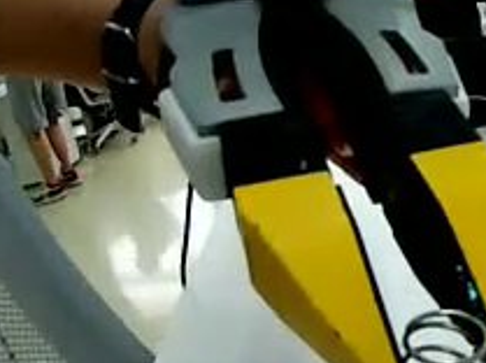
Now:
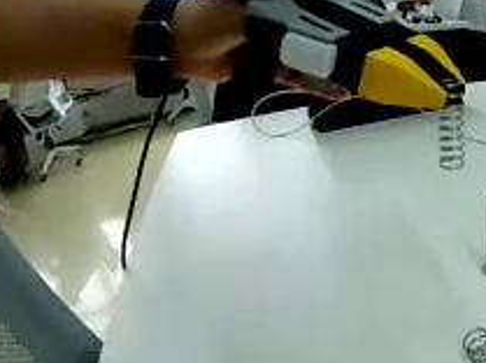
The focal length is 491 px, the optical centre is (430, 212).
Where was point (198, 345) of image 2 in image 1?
out of view
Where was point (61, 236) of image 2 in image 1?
[137, 206]
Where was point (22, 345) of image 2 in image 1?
[61, 356]
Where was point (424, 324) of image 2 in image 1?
out of view
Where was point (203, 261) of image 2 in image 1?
hidden
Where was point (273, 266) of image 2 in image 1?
hidden
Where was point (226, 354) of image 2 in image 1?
out of view
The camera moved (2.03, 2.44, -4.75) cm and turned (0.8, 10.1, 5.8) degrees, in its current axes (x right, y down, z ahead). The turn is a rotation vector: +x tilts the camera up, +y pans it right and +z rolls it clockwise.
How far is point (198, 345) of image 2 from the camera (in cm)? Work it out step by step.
In image 1: out of view, so can't triangulate
Depth ≈ 26.5 cm
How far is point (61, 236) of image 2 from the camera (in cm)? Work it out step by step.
In image 1: (137, 206)
Lens distortion: too large to triangulate
Depth ≈ 212.2 cm
